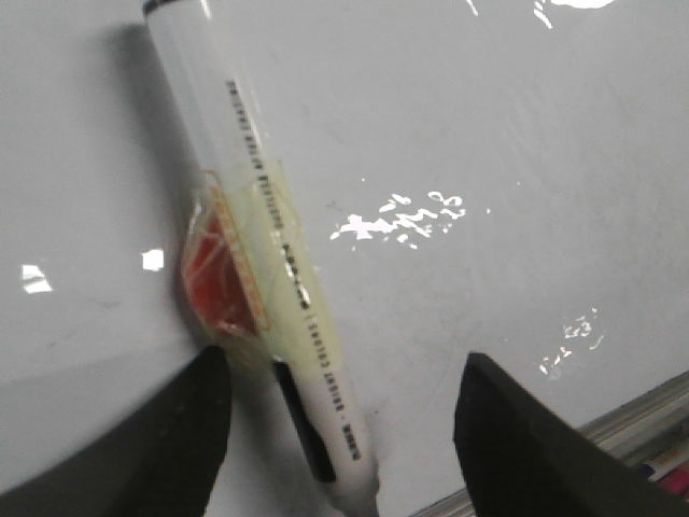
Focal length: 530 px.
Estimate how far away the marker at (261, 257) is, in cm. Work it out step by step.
Actual size ≈ 1.6 cm
Edge pixels: (235, 267), (305, 243)
Size in the image = √((305 - 235)² + (267 - 243)²) = 74 px
Distance from the camera = focal length × actual size / size in the image = 530 × 1.6 / 74 = 11.5 cm
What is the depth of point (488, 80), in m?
0.178
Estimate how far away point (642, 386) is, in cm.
23.9
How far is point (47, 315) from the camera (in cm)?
11.3
